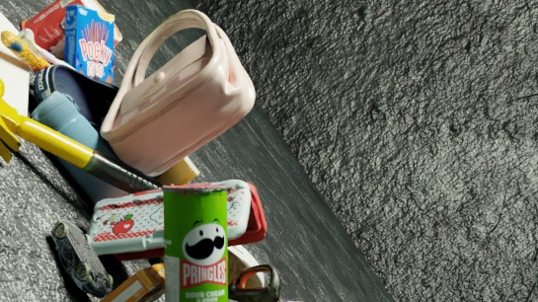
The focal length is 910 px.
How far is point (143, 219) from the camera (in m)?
1.00
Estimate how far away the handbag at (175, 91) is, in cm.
120.4
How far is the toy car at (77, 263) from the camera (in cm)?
98.3
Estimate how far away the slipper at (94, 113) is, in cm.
128.5
